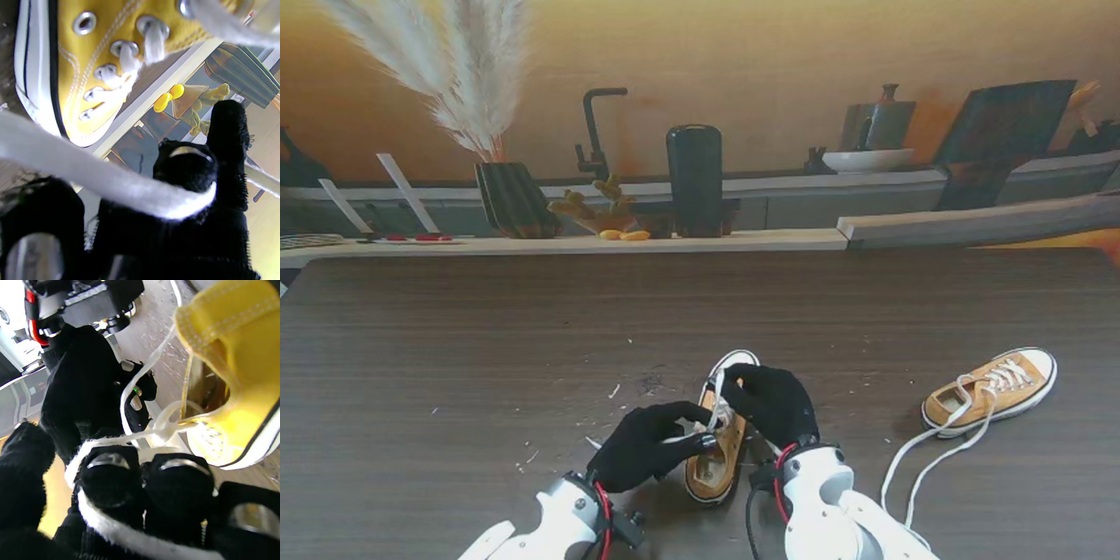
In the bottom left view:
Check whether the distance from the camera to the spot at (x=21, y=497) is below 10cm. Yes.
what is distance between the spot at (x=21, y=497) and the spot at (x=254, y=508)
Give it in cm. 6.9cm.
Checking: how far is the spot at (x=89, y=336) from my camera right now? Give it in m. 0.177m.
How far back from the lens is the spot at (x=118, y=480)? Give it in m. 0.069m.
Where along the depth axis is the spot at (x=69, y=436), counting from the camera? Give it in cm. 15.9cm.
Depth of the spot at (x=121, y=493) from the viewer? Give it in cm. 6.7cm.
